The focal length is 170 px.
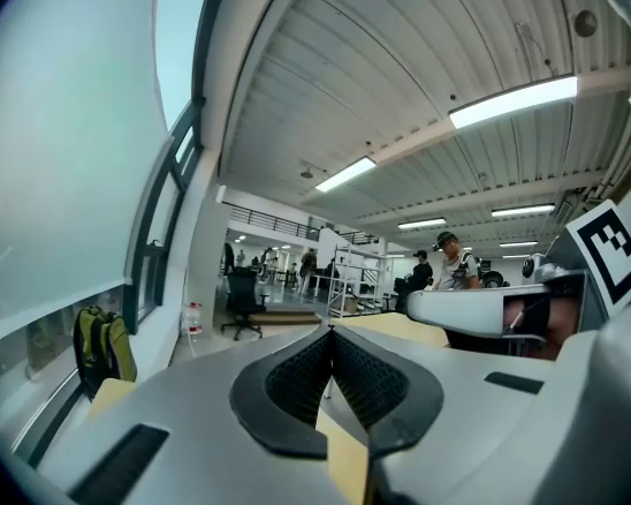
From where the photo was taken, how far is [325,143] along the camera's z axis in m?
2.10

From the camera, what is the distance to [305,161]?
2614 millimetres

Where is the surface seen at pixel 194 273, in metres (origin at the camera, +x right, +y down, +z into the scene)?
(-1.515, 0.280, 1.961)

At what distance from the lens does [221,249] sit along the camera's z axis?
218.1 cm

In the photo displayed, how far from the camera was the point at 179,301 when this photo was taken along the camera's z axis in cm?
182.1

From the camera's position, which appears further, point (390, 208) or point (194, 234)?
point (390, 208)

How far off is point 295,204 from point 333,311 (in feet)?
9.26

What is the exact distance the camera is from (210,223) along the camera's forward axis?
2.11m

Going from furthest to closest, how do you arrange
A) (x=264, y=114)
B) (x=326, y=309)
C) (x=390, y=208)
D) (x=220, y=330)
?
(x=326, y=309), (x=390, y=208), (x=220, y=330), (x=264, y=114)

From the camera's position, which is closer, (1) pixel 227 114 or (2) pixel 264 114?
(1) pixel 227 114

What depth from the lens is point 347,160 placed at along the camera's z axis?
2394mm

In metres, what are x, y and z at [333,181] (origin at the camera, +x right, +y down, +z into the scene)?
(0.256, -1.052, 2.437)

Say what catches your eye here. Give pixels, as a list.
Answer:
- backpack (101, 344)

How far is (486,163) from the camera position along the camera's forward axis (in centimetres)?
158.2

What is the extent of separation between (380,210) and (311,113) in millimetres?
2989

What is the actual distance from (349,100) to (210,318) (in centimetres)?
300.0

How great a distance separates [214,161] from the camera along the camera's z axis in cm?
211.2

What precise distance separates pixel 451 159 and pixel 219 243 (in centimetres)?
337.6
